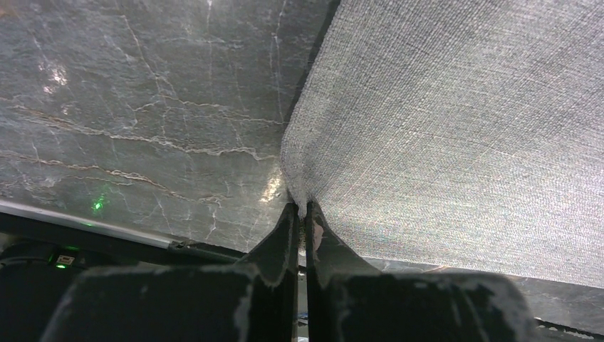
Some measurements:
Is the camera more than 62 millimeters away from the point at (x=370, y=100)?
yes

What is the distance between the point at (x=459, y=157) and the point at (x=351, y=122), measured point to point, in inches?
1.9 inches

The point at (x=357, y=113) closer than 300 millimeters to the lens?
yes

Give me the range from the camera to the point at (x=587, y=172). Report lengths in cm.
13.2 centimeters

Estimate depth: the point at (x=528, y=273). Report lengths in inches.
7.8 inches

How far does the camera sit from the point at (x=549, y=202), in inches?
5.8 inches

